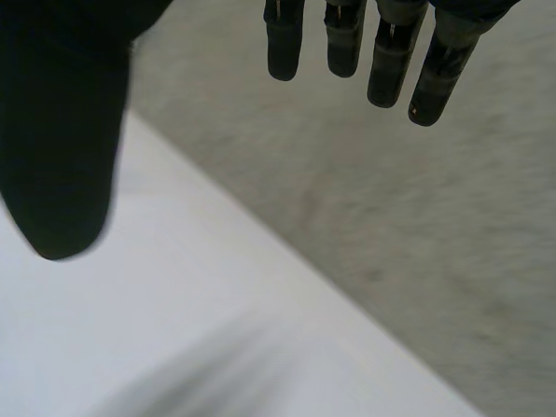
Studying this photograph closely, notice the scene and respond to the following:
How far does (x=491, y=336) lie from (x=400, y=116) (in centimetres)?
40.1

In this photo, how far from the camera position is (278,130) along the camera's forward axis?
753mm

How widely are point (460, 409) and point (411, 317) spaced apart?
156 millimetres

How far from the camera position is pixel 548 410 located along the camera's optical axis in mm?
587

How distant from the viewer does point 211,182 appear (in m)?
0.821

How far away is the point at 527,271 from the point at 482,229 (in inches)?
3.59

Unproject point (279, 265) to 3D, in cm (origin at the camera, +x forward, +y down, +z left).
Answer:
(67.1, 10.3, -0.2)

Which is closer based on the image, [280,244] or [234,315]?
[234,315]

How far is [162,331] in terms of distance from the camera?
39.1cm

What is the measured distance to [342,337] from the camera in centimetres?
58.6

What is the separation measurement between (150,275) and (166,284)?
0.023 meters

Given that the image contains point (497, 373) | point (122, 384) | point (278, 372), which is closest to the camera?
point (122, 384)

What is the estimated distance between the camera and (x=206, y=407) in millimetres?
348

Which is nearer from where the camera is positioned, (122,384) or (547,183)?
(122,384)

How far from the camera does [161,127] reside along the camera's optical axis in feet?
2.914

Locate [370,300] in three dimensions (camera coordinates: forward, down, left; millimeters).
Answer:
(699, 174, -175)

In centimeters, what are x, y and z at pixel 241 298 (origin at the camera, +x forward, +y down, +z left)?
(52.0, 12.8, 5.2)

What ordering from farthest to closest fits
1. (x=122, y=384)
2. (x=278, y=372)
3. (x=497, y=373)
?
(x=497, y=373) → (x=278, y=372) → (x=122, y=384)

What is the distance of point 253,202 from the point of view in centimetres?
79.3

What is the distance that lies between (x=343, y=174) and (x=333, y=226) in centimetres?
10.1

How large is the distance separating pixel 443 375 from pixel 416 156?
389 mm

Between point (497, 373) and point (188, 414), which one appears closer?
point (188, 414)

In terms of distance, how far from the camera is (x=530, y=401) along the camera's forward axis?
597 mm
